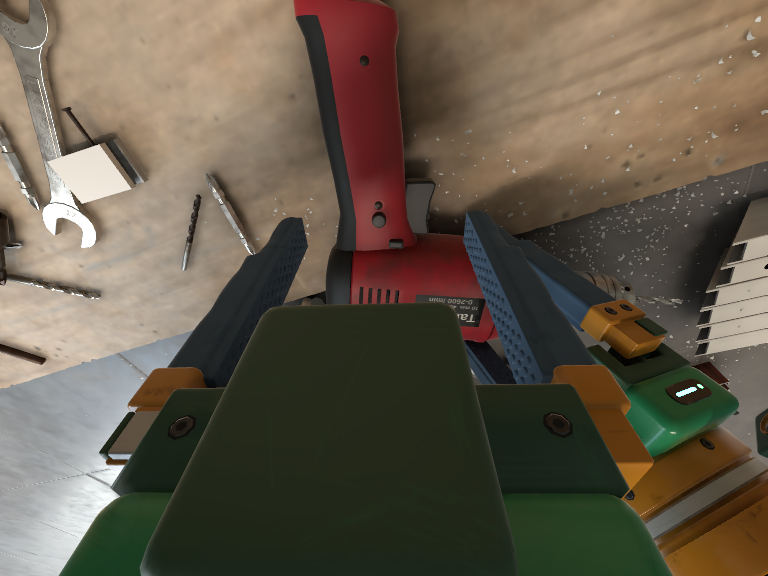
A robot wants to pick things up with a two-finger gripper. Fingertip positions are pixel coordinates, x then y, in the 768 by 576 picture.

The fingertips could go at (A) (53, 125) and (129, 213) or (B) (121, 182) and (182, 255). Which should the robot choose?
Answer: A

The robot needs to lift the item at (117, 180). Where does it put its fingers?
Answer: [[75, 129], [132, 204]]

